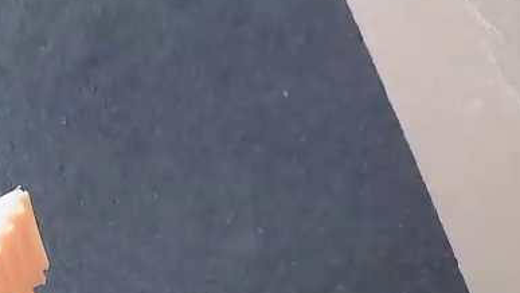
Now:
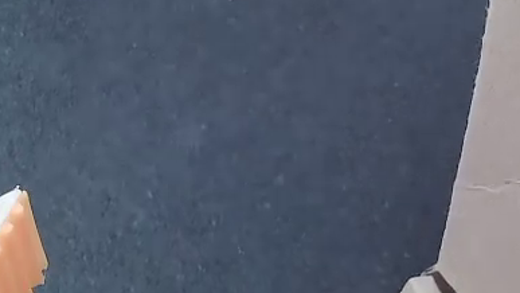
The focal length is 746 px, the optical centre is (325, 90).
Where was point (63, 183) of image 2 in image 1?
[112, 283]
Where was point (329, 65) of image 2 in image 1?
[390, 166]
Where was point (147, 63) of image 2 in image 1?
[199, 161]
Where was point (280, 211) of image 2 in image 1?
out of view
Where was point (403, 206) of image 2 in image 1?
out of view
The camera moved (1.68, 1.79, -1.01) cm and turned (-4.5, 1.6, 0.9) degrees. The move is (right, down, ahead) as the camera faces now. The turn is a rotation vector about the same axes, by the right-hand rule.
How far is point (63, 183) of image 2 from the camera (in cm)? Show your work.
Same point in image 1: (112, 283)
Lens distortion: too large to triangulate
Depth ≈ 29.0 cm
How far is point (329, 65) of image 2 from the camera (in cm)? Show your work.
Same point in image 1: (390, 166)
Lens distortion: small
With the camera's turn undone = (390, 166) rotated by (4.5, -1.6, -0.9) degrees = (370, 106)
Disparity in x = 370 - 329 = 41 px
Pixels from centre = 370 - 325 = 45 px
Depth = (focal length × move right - pixels from centre × move ahead) / disparity = (746 × 1.68 - 45 × (-1.01)) / 41 = (1253.28 - (-45.45)) / 41 = 1298.73 / 41 = 31.7 cm
